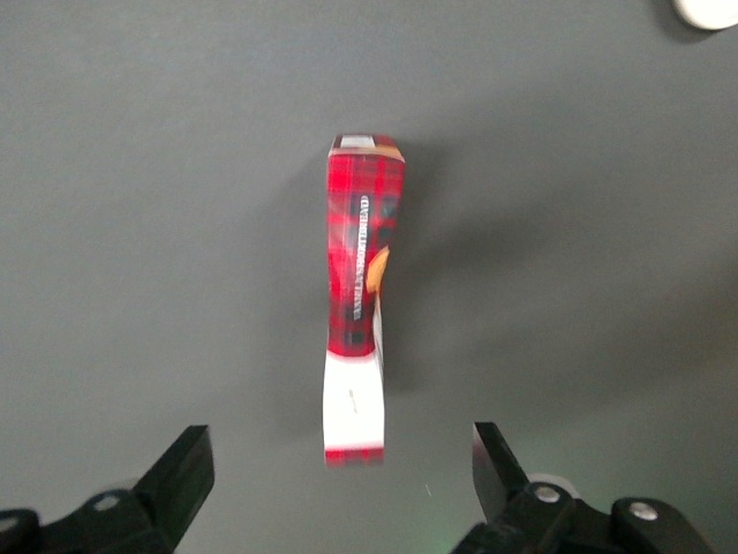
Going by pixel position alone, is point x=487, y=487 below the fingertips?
yes
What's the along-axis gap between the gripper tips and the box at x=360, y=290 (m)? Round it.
0.10
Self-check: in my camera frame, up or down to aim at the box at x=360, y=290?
up
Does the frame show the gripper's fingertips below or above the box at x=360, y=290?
below
